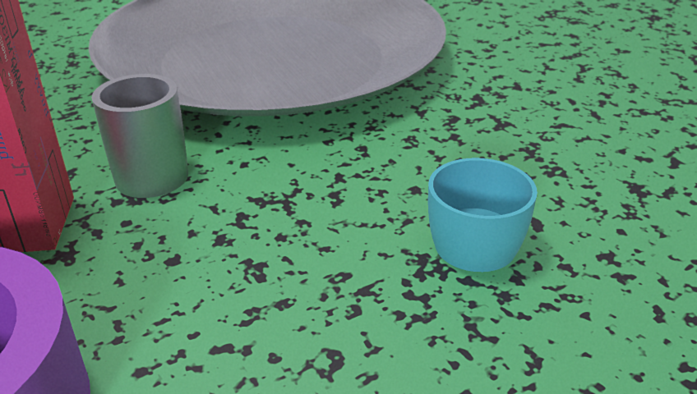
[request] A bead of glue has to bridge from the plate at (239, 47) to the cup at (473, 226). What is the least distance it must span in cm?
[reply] 10.6
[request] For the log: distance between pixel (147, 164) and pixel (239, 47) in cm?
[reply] 21.1
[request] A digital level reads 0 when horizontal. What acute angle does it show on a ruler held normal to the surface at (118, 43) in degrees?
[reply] 61
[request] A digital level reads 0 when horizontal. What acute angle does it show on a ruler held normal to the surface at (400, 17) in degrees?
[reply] 63
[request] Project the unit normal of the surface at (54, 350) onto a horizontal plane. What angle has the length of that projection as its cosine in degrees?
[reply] 1
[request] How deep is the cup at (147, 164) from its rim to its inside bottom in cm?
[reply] 5.4
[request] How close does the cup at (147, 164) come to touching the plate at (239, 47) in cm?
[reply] 2.0
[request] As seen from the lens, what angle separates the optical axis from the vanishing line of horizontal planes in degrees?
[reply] 35
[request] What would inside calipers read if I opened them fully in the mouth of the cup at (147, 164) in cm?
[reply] 3.8
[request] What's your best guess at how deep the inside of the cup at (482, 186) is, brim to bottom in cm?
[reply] 2.9
